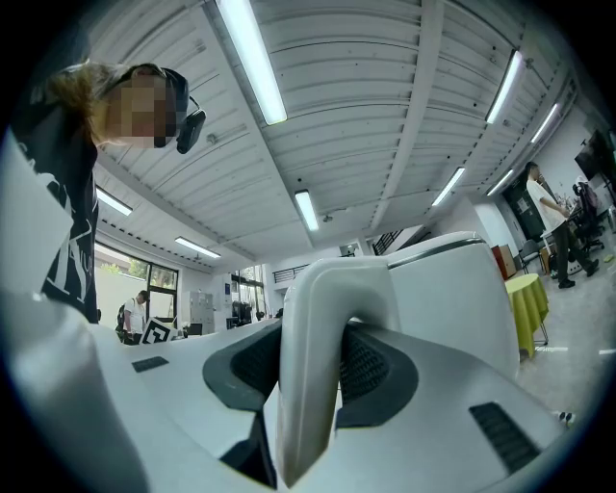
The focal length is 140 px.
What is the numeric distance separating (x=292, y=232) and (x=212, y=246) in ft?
6.920

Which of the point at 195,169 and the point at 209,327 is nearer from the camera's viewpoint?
the point at 195,169

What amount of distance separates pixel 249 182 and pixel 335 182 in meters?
1.437

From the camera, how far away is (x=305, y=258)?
17.661 ft

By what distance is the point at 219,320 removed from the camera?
4113 mm

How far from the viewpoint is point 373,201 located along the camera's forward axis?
9.654 feet

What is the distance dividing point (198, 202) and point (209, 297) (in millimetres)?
3234

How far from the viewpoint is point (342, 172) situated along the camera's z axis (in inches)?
87.61

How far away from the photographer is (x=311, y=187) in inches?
95.36

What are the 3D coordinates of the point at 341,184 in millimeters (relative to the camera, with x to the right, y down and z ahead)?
(550, -1146, 2481)

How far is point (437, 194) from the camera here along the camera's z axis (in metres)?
3.059

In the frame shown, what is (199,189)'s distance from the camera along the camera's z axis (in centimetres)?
185.9

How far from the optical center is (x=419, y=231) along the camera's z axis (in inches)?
168.31

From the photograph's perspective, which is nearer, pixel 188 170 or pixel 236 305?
pixel 188 170

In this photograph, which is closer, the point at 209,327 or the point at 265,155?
the point at 265,155

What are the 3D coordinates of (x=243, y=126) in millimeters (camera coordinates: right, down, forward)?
(-770, -1373, 1274)

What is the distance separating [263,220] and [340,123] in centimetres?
225.6
